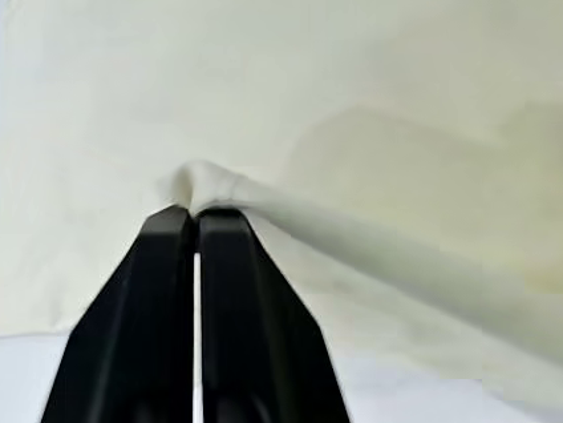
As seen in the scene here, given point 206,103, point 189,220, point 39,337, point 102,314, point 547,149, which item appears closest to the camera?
point 102,314

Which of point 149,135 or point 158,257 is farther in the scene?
point 149,135

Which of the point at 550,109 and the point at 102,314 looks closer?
the point at 102,314

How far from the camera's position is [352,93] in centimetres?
15.9

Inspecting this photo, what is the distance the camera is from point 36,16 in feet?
1.069

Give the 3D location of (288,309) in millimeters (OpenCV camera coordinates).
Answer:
(1, 16, 66)

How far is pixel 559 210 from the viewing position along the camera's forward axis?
0.119 meters

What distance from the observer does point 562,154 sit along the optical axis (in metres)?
0.121

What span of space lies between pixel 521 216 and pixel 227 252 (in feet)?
0.300

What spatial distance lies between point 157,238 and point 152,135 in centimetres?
16.5

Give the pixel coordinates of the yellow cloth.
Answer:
[207,181]

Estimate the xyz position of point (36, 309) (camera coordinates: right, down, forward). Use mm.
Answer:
(-180, 72, 276)

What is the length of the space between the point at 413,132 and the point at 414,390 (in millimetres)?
84

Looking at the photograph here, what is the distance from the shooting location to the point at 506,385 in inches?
4.96

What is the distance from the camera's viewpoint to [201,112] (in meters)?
0.201

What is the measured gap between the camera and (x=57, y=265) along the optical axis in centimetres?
26.7

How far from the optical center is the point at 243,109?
0.185 meters

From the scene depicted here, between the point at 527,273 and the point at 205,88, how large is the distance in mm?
155
